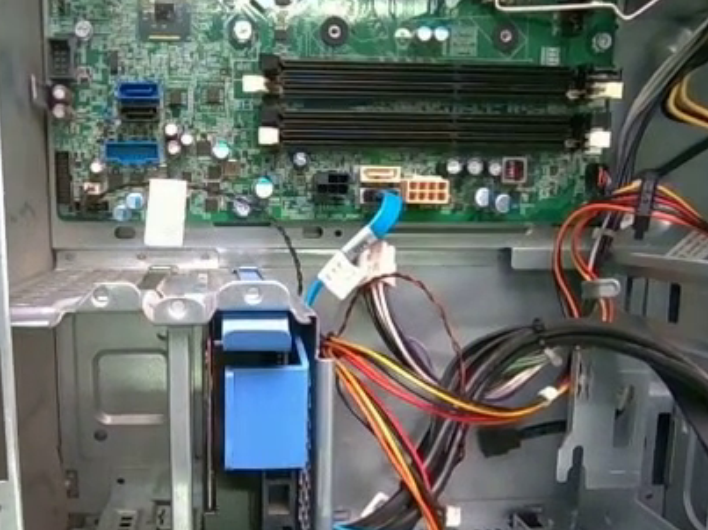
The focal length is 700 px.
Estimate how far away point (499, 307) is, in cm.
33.0
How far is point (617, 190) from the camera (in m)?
0.289
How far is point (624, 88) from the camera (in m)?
0.314
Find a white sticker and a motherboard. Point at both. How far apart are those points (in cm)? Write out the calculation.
White sticker: at (166, 211), depth ≈ 24.2 cm
Motherboard: at (299, 53), depth ≈ 29.4 cm
Offset in the image plane ≈ 9.0 cm
Depth offset = 29.4 − 24.2 = 5.2 cm
Distance = √(offset in the image plane² + depth offset²) = √(9.0² + 5.2²) = 10.4 cm
